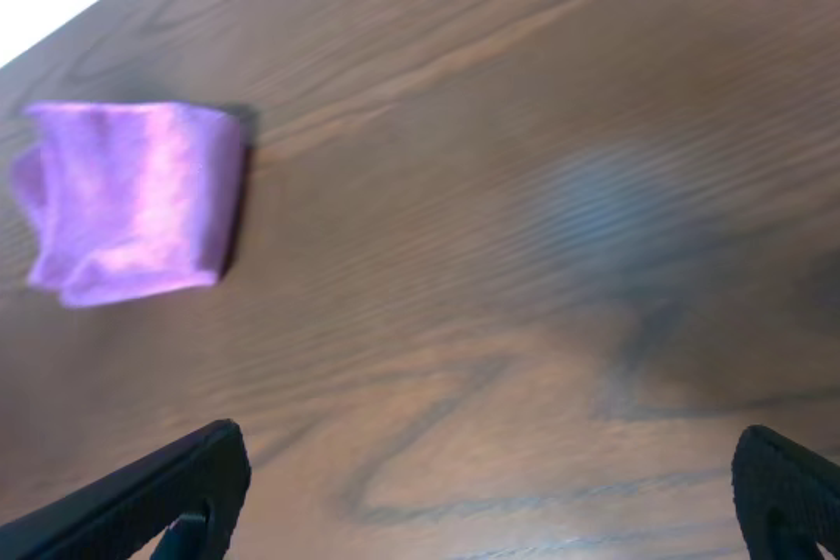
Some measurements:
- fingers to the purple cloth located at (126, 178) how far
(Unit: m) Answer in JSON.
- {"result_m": 0.366}
